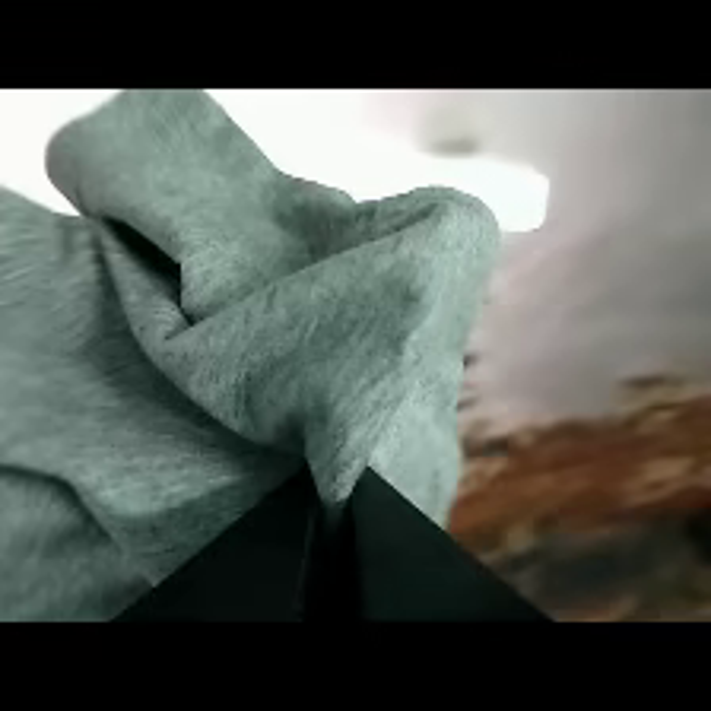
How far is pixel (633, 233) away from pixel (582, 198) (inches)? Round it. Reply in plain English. 1 inch or so.
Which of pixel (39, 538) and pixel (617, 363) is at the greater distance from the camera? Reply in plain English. Pixel (617, 363) is the farther one.
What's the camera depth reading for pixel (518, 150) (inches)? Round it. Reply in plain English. Maybe 12 inches.
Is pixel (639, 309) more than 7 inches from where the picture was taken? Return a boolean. true
